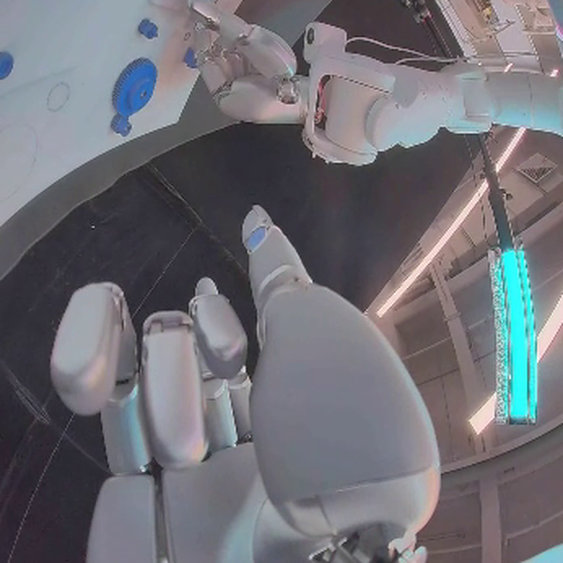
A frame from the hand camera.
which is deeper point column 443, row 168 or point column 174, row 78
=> It's point column 443, row 168.
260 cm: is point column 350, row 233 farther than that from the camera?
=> no
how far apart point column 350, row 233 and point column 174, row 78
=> They're about 107.0 cm apart.
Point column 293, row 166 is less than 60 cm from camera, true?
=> no
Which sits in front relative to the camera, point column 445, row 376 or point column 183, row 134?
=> Point column 183, row 134 sits closer.
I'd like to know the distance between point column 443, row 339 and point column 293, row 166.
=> 255.8 cm or so.
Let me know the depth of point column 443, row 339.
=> It's roughly 229.0 cm from the lens.
